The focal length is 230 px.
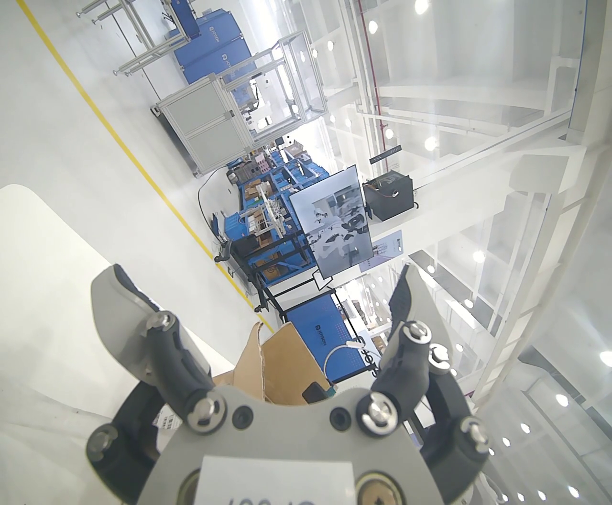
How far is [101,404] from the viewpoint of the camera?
11.64 inches

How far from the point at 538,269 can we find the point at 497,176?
160.7 centimetres

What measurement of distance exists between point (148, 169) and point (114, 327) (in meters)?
2.335

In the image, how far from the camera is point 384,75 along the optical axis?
4678 millimetres

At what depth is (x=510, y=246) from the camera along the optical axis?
3.739 meters

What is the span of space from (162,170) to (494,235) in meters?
5.216

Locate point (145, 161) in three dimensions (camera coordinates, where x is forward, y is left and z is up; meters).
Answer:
(1.917, 1.281, 0.805)

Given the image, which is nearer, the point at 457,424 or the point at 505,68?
the point at 457,424

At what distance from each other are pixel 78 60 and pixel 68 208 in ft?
4.296

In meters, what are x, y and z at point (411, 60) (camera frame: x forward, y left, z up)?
(4.090, -2.240, 3.693)

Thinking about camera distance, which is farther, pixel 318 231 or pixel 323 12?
pixel 323 12

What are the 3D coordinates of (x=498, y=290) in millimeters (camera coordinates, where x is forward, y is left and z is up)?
(4318, -4040, -684)

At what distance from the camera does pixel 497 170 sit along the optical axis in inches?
113.29

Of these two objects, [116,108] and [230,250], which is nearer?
[116,108]

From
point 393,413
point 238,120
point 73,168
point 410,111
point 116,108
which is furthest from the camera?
point 410,111

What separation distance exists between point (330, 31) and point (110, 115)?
17.828 feet

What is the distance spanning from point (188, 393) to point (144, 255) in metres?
1.730

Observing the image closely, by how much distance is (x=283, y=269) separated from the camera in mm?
3658

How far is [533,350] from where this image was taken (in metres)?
4.588

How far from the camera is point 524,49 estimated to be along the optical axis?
2.449 metres

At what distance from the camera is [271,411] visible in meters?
0.065

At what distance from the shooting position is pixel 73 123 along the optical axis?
1288 millimetres

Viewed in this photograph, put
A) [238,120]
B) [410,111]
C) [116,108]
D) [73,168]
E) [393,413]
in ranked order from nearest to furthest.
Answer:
[393,413] < [73,168] < [116,108] < [238,120] < [410,111]
